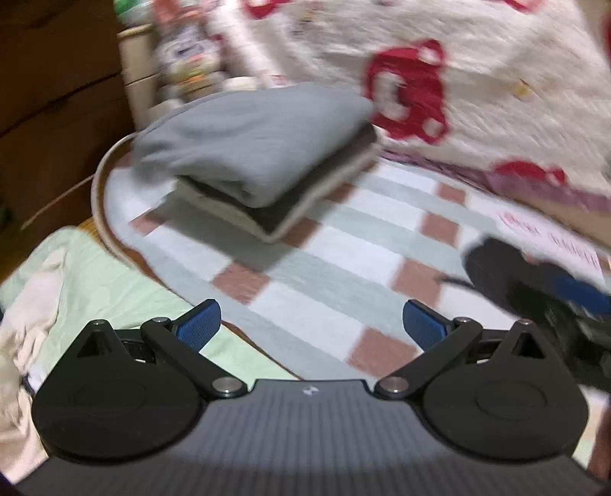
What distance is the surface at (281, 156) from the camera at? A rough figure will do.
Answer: Roughly 318 mm.
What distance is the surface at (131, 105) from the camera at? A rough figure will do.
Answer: Roughly 482 mm.
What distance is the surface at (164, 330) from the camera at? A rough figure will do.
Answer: Roughly 82 mm.
